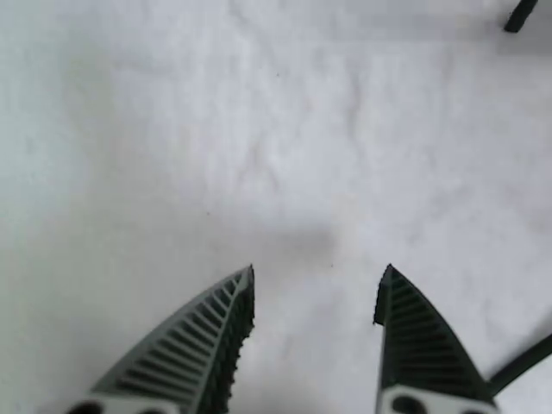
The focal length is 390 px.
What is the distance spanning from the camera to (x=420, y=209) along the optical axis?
0.467ft

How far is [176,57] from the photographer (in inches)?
6.20

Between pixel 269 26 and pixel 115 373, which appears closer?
pixel 115 373

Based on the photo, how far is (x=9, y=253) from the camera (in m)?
0.18

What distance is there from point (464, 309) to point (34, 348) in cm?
18.5

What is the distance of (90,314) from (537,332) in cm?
17.7

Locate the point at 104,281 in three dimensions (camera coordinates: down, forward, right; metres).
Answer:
(0.032, 0.170, -0.074)

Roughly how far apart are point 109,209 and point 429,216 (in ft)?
0.42

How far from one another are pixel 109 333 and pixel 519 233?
16.8 centimetres

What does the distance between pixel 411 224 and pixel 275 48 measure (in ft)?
0.28

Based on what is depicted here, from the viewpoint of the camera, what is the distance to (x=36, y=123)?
6.77 inches

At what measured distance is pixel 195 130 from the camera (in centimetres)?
15.8

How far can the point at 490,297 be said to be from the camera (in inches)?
5.49

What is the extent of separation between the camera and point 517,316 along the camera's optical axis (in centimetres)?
13.8

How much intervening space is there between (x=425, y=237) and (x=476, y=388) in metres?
0.07

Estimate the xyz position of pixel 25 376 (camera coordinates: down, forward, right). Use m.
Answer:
(0.078, 0.181, -0.117)

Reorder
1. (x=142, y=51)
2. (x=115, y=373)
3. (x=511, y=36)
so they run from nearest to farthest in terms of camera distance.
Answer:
(x=115, y=373) → (x=511, y=36) → (x=142, y=51)

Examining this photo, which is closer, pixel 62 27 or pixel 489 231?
pixel 489 231

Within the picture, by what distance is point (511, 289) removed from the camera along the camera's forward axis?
0.14 m

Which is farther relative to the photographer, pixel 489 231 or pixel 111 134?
pixel 111 134

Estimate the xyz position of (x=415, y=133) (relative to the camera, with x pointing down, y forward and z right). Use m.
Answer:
(-0.027, 0.141, 0.050)

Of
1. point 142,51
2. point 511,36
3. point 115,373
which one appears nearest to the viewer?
point 115,373

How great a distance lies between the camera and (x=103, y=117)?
0.17 metres
